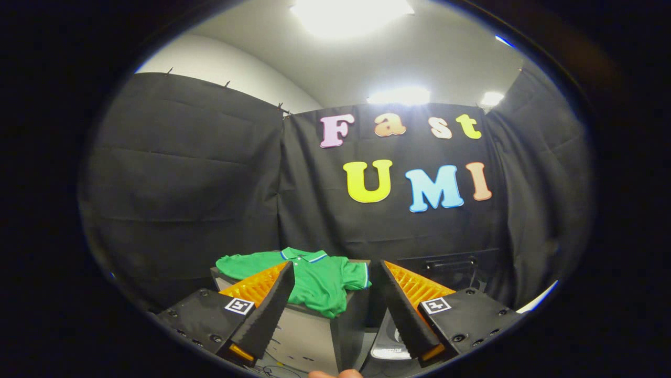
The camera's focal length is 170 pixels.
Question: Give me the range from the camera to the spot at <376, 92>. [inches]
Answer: About 85.2 in.

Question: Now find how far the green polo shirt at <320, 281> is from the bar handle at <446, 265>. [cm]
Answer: Roughly 38.1 cm.

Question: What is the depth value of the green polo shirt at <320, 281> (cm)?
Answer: The depth is 30.0 cm.

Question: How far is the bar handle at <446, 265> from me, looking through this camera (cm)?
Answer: It's 40.4 cm away.

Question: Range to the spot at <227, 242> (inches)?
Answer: It's roughly 30.8 in from the lens.

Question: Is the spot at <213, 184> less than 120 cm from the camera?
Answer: Yes.

